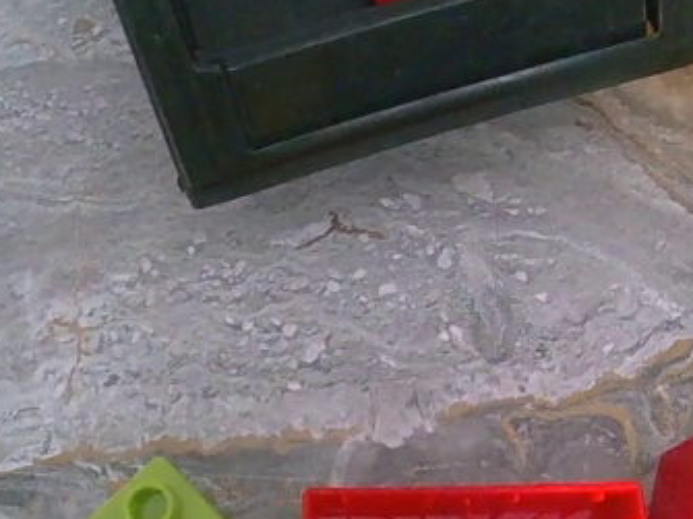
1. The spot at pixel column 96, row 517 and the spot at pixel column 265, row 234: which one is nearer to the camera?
The spot at pixel column 96, row 517
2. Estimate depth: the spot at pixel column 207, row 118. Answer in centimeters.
16.2 centimetres
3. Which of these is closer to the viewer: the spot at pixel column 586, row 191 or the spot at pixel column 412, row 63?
The spot at pixel column 412, row 63
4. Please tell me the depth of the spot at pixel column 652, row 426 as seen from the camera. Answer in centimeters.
17.5 centimetres
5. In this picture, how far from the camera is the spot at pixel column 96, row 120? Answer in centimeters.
21.2 centimetres
